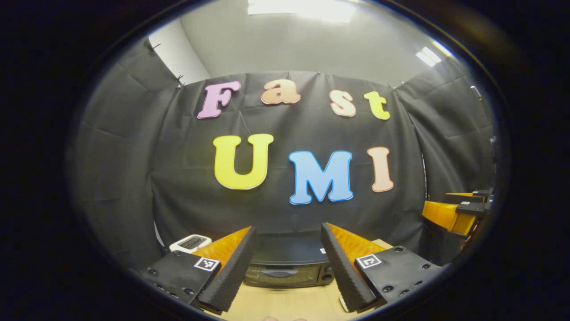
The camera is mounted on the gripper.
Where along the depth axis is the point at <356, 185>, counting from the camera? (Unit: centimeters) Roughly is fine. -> 75 cm.
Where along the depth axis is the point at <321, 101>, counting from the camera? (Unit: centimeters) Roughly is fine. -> 86 cm.
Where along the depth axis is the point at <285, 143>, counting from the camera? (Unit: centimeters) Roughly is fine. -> 80 cm.
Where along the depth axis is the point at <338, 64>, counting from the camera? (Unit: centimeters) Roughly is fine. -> 178 cm.
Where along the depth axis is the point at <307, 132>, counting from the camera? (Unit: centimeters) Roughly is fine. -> 81 cm.
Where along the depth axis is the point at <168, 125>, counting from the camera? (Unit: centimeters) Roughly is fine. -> 74 cm.
